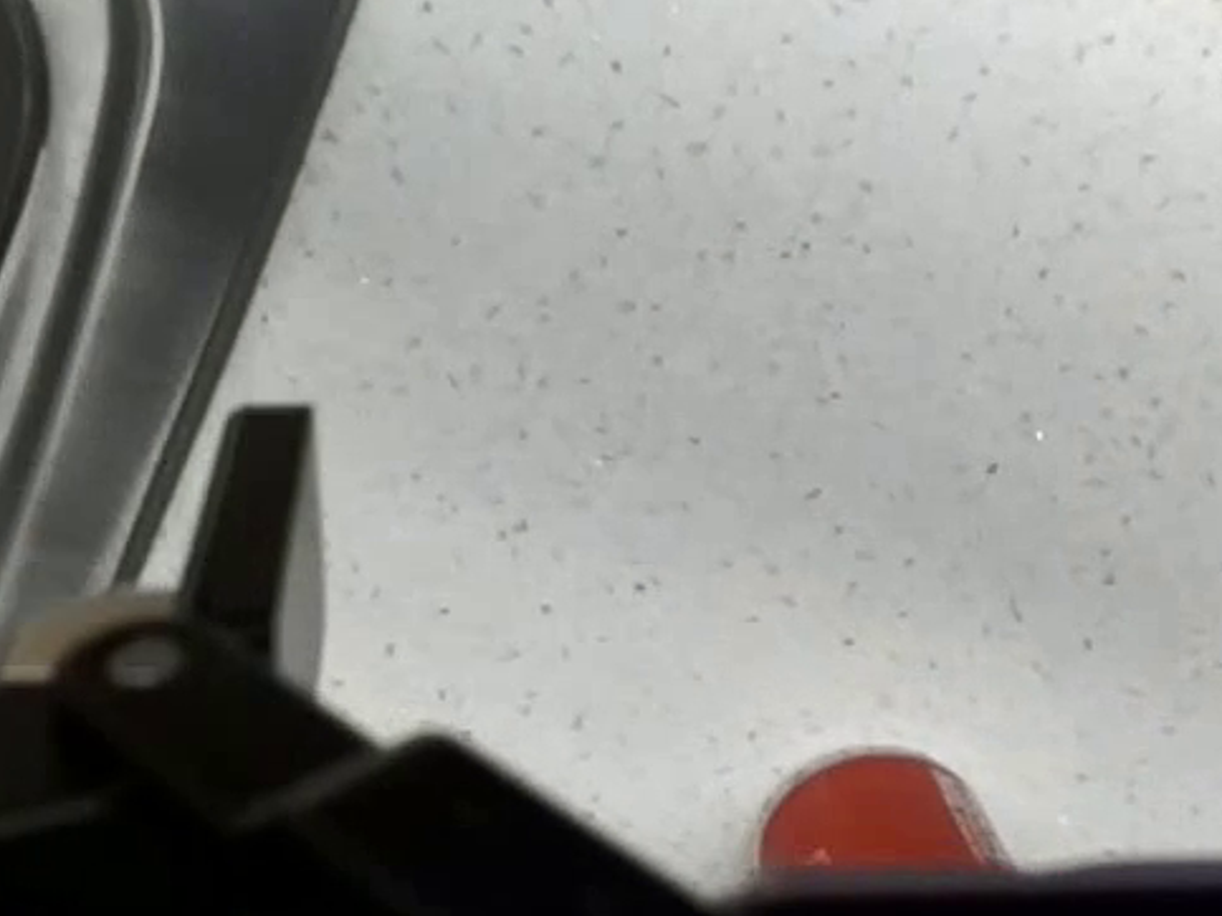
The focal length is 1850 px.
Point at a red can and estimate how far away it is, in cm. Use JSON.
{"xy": [876, 821], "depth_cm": 42.3}
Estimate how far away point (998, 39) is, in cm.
39.1
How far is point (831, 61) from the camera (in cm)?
38.9
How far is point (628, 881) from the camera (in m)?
0.09
